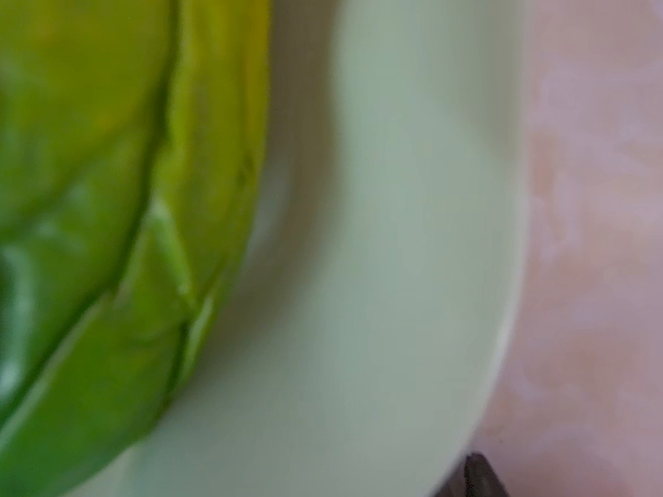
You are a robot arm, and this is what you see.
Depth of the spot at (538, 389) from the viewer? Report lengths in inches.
3.3 inches
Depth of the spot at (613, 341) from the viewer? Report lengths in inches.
3.1 inches
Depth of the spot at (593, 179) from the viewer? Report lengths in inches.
3.0 inches
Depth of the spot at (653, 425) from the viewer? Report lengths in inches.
3.0 inches
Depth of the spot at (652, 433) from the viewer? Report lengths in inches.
3.0 inches
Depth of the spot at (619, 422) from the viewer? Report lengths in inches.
3.1 inches
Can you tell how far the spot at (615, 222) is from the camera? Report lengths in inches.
3.0 inches
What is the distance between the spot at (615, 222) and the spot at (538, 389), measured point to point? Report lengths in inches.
1.6 inches
